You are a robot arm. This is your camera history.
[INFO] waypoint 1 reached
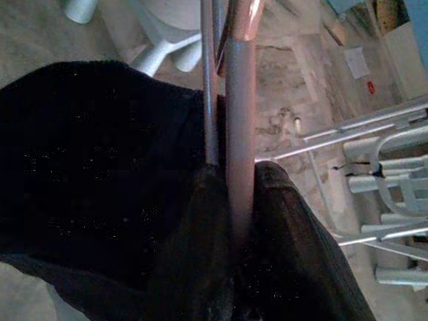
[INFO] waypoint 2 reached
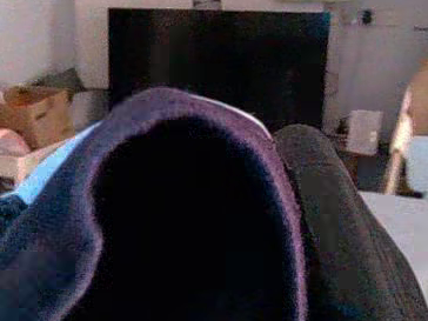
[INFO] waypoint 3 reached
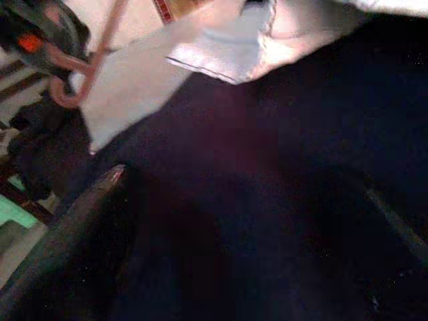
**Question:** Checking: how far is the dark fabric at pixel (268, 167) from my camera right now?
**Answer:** About 99 millimeters from the camera.

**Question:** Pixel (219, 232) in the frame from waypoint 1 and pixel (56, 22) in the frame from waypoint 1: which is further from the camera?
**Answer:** My answer is pixel (56, 22) in the frame from waypoint 1.

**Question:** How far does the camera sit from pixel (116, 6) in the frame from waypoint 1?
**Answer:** Approximately 916 millimeters.

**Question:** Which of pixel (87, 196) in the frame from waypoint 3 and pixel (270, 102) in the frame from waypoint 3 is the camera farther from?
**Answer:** Pixel (270, 102) in the frame from waypoint 3 is further away.

